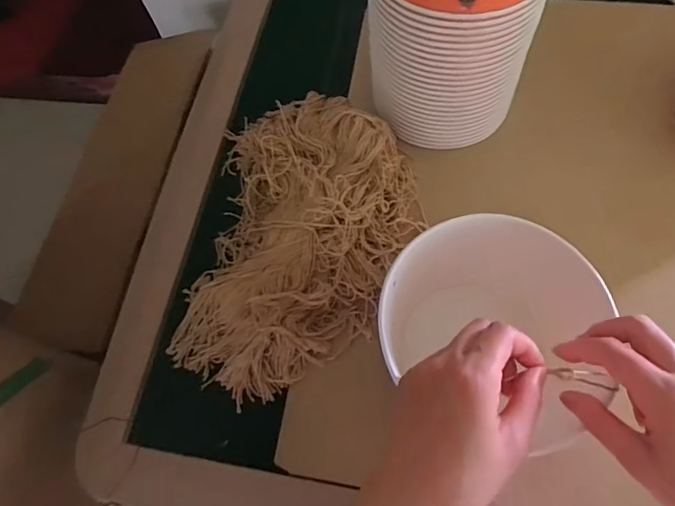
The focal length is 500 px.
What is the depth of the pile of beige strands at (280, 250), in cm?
50.0
